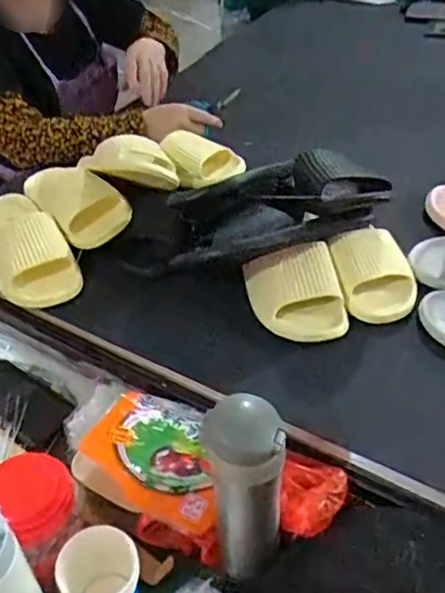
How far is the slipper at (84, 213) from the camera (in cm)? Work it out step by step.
Edges: (44, 169), (110, 240)
Physical span across the line of sight ≈ 14.3 cm
Span in the image = √((110 − 44)² + (240 − 169)²) = 97 px
Focal length ≈ 630 px
Depth = focal length × physical span / span in the image = 630 × 14.3 / 97 = 92.9 cm
